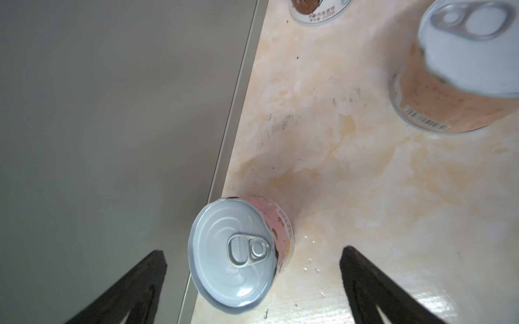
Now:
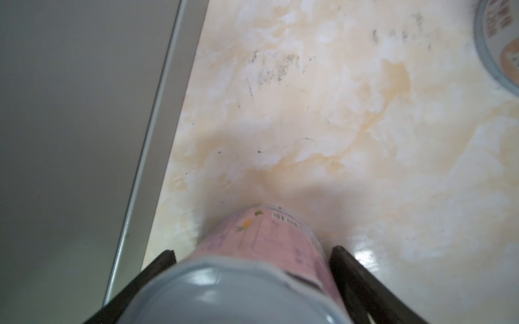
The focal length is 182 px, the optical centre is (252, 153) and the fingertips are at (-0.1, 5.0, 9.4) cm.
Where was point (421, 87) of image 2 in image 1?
[362, 128]
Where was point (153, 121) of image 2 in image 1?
[220, 154]
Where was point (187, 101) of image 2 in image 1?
[236, 143]
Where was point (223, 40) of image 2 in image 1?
[254, 109]
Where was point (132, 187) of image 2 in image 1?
[210, 188]
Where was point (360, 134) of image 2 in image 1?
[328, 156]
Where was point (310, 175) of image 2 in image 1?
[301, 179]
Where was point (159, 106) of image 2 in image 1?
[223, 146]
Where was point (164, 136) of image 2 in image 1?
[225, 161]
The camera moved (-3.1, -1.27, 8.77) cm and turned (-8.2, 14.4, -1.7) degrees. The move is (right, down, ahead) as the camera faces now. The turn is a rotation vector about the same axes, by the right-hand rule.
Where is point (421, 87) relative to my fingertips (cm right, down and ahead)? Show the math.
Same point in image 1: (362, 128)
Lens distortion: small
Without the rotation = (362, 128) rotated by (8.2, -14.4, 1.7) degrees = (310, 107)
Parallax in x = 310 - 421 = -111 px
Pixels from centre = 310 - 252 = 58 px
Depth = (focal length * move right - pixels from centre * move ahead) / parallax = (182 * (-3.1) - 58 * 8.77) / (-111) = (-564.2 - 508.66) / (-111) = -1072.86 / (-111) = 9.7 cm
Right of the camera ~ 9.1 cm
Down from the camera ~ -3.3 cm
From the fingertips = (right, down, depth) - fingertips = (9.1, -3.3, 9.7) - (-0.1, 5.0, 9.4) = (9.2, -8.3, 0.3) cm
Between the fingers? no
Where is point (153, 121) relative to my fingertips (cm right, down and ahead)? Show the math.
Same point in image 1: (220, 154)
Lens distortion: small
Without the rotation = (220, 154) rotated by (8.2, -14.4, 1.7) degrees = (169, 125)
Parallax in x = 169 - 153 = 16 px
Pixels from centre = 169 - 252 = -83 px
Depth = (focal length * move right - pixels from centre * move ahead) / parallax = (182 * (-3.1) - (-83) * 8.77) / 16 = (-564.2 - (-727.91)) / 16 = 163.71 / 16 = 10.2 cm
Right of the camera = (x - centre x) * depth / focal length = (153 - 252) * 10.2 / 182 = -5.5 cm
Down from the camera = (y - centre y) * depth / focal length = (121 - 153) * 10.2 / 182 = -1.8 cm
From the fingertips = (right, down, depth) - fingertips = (-5.5, -1.8, 10.2) - (-0.1, 5.0, 9.4) = (-5.4, -6.8, 0.8) cm
Between the fingers? no
